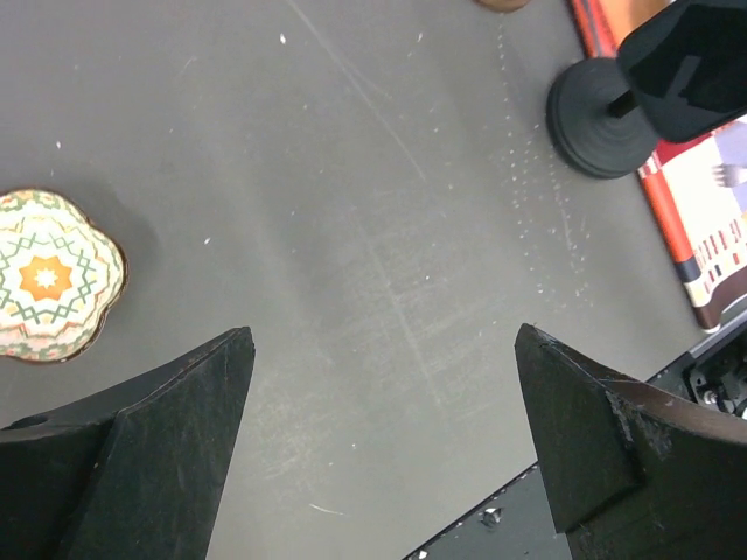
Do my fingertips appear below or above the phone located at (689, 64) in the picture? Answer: below
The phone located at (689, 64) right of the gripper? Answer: yep
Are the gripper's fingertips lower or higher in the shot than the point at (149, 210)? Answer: lower
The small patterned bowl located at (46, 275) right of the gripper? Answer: nope
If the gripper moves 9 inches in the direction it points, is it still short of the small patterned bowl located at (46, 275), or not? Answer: nope
